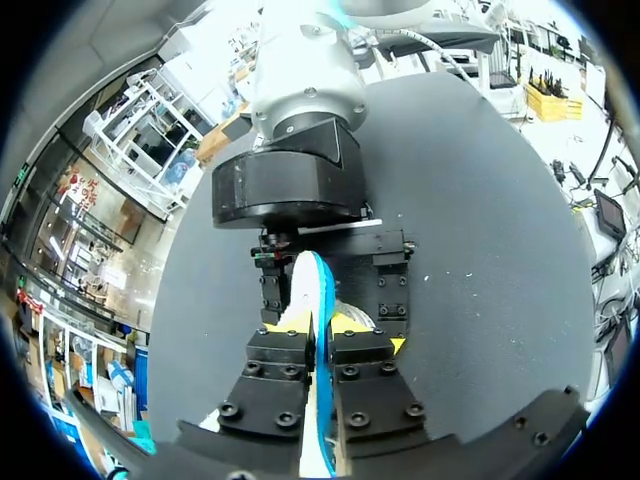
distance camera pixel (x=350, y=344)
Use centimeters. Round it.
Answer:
Somewhere near 8 cm.
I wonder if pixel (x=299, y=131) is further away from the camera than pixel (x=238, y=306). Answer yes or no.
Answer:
No
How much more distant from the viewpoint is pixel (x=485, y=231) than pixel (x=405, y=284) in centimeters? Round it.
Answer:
It's 3 cm farther away.
